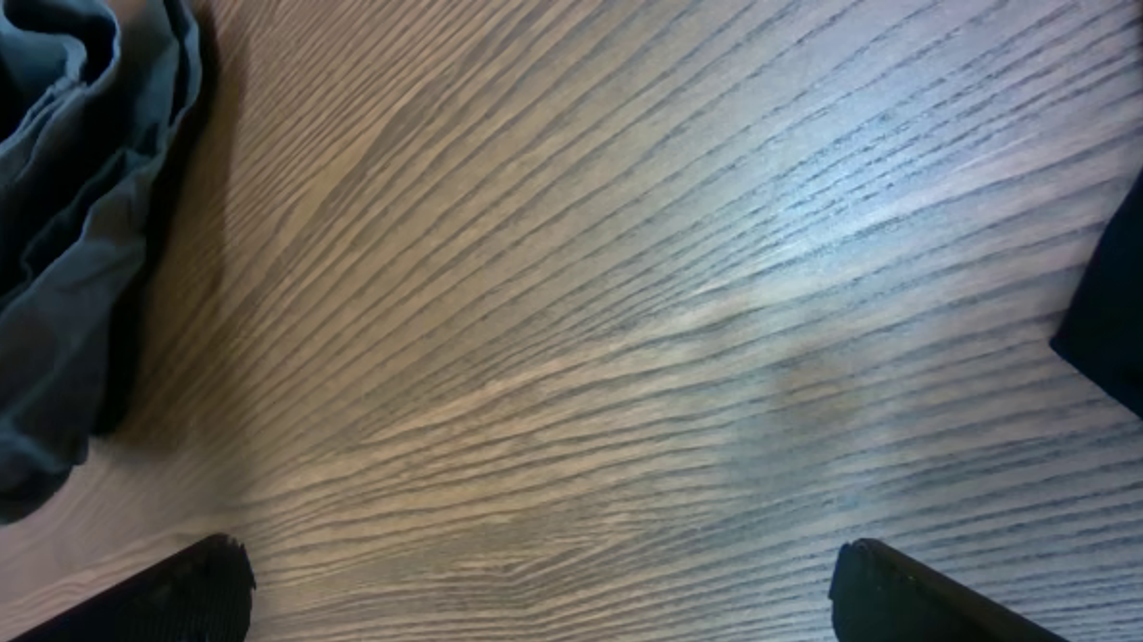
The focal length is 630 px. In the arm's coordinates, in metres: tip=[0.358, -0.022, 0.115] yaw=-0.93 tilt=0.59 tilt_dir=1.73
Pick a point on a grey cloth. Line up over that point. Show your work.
Grey cloth: at (22, 145)
Spot straight below the gripper: (740, 397)
Error right in the image ~ -0.335 m
Error up in the image ~ 0.094 m
Image right, in the arm's axes = (cos(yaw), sin(yaw)) = (cos(-0.93), sin(-0.93)) = (0.598, -0.802)
Image up, in the arm's axes = (-sin(yaw), cos(yaw)) = (0.802, 0.598)
Move = error right * image right + error up * image up = -0.335 * (0.598, -0.802) + 0.094 * (0.802, 0.598) = (-0.125, 0.325) m
New position = tip + move = (0.358, -0.022) + (-0.125, 0.325) = (0.233, 0.303) m
Distance to move = sqrt((-0.125)**2 + 0.325**2) = 0.348 m
Lined up to begin with (within 0.02 m)? 0.348 >= 0.02, so no
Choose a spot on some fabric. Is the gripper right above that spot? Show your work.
Fabric: at (1109, 339)
Spot straight below the gripper: (740, 397)
Error right in the image ~ 0.087 m
Error up in the image ~ 0.029 m
Image right, in the arm's axes = (cos(yaw), sin(yaw)) = (cos(-0.93), sin(-0.93)) = (0.598, -0.802)
Image up, in the arm's axes = (-sin(yaw), cos(yaw)) = (0.802, 0.598)
Move = error right * image right + error up * image up = 0.087 * (0.598, -0.802) + 0.029 * (0.802, 0.598) = (0.075, -0.052) m
New position = tip + move = (0.358, -0.022) + (0.075, -0.052) = (0.433, -0.074) m
Distance to move = sqrt(0.075**2 + (-0.052)**2) = 0.091 m
Lined up (within 0.02 m)? 0.091 >= 0.02, so no
